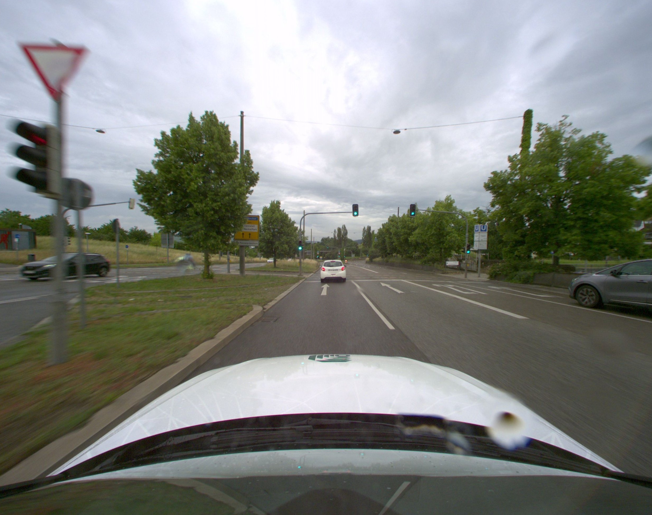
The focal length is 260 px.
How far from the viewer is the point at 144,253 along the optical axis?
1901 inches

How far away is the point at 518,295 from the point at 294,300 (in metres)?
8.81

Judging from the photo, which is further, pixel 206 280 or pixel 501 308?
pixel 206 280

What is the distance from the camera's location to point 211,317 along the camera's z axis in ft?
20.4

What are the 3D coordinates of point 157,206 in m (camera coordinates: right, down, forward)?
(-9.55, -2.82, 14.40)

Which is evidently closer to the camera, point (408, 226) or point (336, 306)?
point (336, 306)

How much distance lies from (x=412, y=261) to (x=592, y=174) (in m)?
26.4

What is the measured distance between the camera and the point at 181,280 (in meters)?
14.1

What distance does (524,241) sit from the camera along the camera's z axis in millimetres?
17911

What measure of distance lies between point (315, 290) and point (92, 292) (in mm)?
8602

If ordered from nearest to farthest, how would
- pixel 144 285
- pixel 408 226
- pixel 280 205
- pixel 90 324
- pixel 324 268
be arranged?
pixel 90 324, pixel 144 285, pixel 324 268, pixel 280 205, pixel 408 226

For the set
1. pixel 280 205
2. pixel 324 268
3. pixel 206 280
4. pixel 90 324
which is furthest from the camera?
pixel 280 205

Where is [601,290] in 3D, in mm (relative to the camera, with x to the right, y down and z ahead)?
(8495, 1008, 7877)

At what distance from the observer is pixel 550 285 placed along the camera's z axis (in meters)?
13.9

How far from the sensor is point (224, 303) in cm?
816

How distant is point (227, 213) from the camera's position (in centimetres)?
1382

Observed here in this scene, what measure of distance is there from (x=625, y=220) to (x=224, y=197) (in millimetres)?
20501

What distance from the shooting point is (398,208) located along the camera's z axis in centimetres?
5575

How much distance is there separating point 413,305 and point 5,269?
33.0 meters

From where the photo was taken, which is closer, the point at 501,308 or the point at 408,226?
the point at 501,308

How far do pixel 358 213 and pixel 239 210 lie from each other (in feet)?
37.5

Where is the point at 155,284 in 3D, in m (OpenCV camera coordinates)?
(-8.25, 1.28, 12.35)

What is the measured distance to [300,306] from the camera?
837 cm
